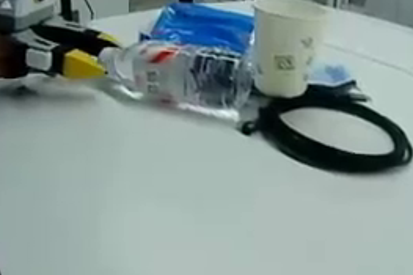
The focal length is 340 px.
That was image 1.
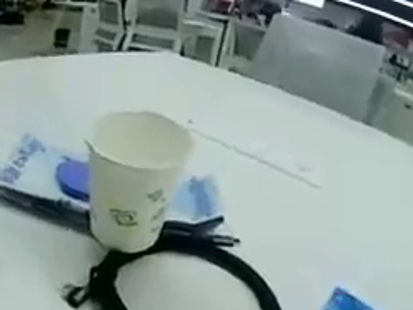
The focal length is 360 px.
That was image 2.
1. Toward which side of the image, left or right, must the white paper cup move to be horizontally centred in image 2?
Right
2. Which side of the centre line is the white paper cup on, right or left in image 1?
Right
